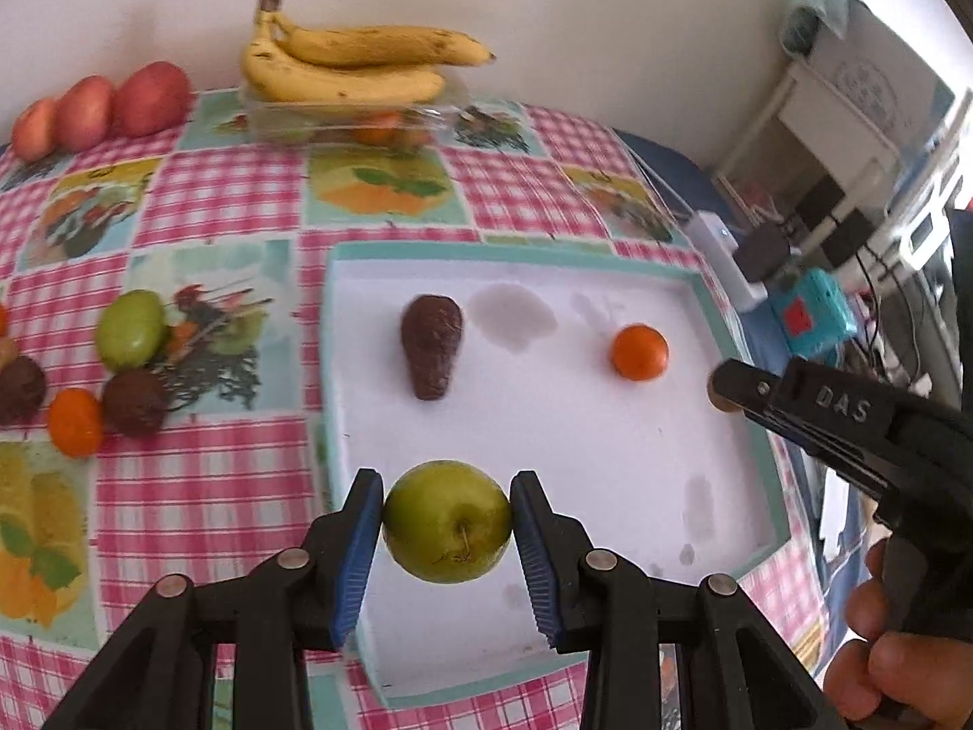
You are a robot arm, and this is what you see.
In the displayed image, does the wrinkled dark avocado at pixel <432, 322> lie down or up relative to the green apple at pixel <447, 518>?
a: up b: down
a

In this wrist-camera shot, is the white tray at pixel <662, 475> to the right or the left of the green apple?
a: right b: left
a

Select right or left: where is the white tray at pixel <662, 475> relative to the wrinkled dark avocado in the photo?
a: right b: left
a

